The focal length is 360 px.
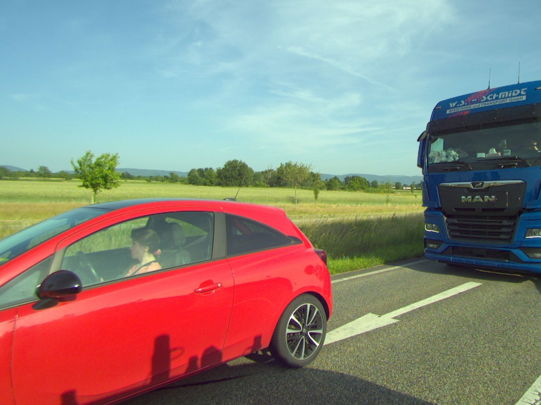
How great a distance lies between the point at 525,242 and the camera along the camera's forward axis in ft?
20.1

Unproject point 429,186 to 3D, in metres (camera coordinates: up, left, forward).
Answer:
(0.33, -3.39, 7.53)

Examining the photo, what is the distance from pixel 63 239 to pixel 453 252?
694 cm

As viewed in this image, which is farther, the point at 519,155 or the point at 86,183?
the point at 86,183

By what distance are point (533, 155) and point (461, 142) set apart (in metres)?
2.75

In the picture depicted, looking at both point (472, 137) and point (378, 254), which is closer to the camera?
point (472, 137)

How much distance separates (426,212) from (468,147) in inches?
78.0

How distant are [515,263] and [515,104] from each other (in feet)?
9.17

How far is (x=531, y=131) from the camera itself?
754 centimetres

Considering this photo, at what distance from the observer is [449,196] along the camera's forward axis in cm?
715

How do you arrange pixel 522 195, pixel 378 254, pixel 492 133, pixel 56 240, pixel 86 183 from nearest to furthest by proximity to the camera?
pixel 56 240 → pixel 522 195 → pixel 492 133 → pixel 378 254 → pixel 86 183

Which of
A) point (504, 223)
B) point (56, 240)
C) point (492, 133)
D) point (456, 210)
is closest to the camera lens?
point (56, 240)

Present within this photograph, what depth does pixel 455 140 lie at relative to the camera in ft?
27.2

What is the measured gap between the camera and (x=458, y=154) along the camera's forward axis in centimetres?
806

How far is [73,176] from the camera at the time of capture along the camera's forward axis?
1006 inches

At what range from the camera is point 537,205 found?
599 cm

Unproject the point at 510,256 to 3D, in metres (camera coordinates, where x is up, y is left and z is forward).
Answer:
(-0.97, -4.46, 6.51)

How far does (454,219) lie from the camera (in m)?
7.09

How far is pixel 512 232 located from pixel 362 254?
3835 mm

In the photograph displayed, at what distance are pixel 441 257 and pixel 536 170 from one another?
2346 millimetres

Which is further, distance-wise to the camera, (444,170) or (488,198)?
(444,170)

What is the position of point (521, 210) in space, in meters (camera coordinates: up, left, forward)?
(-0.14, -4.47, 6.22)

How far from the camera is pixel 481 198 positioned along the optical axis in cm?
666
